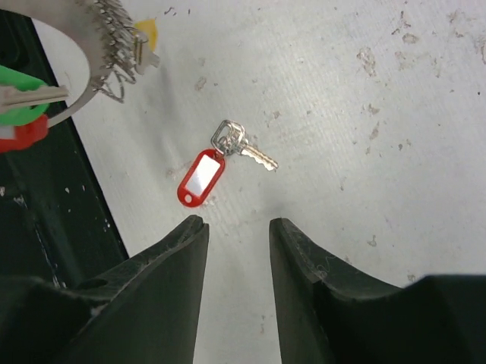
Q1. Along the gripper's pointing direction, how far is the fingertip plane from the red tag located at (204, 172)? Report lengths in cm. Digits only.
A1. 8.4

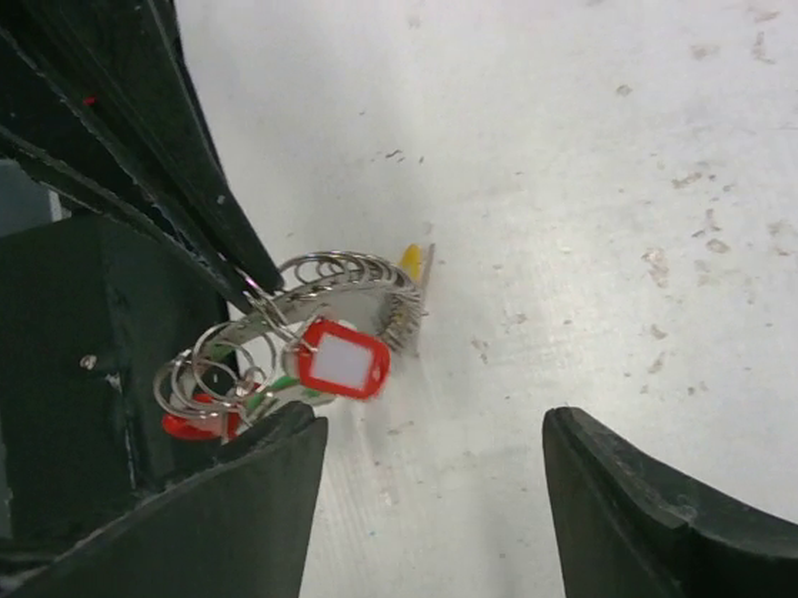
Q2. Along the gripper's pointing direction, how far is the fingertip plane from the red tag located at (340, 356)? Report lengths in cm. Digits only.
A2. 3.6

